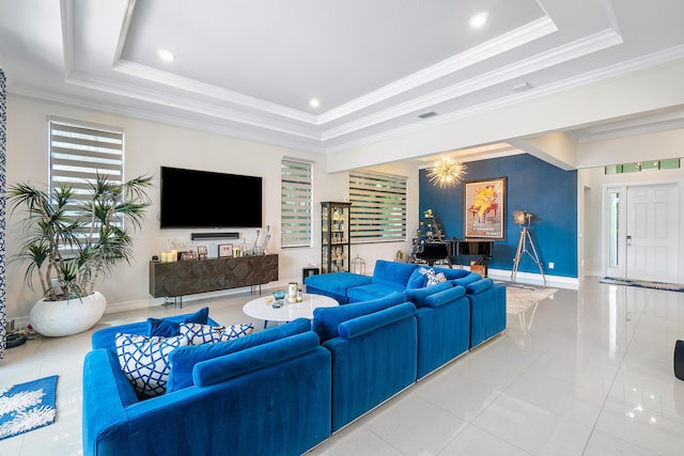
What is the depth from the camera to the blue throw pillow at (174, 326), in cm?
200.0
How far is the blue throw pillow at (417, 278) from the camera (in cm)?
409.4
